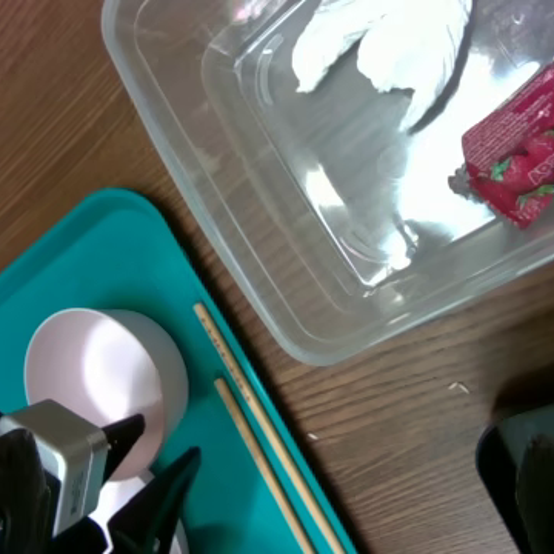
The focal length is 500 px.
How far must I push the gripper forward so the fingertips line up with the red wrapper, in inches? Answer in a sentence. For the fingertips to be even with the red wrapper, the arm must advance 5.9 in.
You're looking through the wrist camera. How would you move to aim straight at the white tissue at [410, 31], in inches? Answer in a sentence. To aim the arm at the white tissue at [410, 31], jog it 2.5 in right and 3.1 in up.
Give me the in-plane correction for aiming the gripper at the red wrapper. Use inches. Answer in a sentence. To face the red wrapper head-on, the hand should translate 4.3 in right and 1.3 in up.
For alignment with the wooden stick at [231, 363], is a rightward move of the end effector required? no
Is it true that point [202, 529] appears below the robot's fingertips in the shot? Yes.
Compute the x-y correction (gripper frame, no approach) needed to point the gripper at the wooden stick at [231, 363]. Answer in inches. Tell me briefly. The gripper should go 1.2 in left and 4.7 in down.
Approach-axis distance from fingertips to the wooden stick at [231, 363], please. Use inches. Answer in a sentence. The approach-axis offset between the TCP and the wooden stick at [231, 363] is 8.1 in.
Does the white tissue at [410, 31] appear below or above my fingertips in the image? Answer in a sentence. The white tissue at [410, 31] appears above the fingertips in the image.
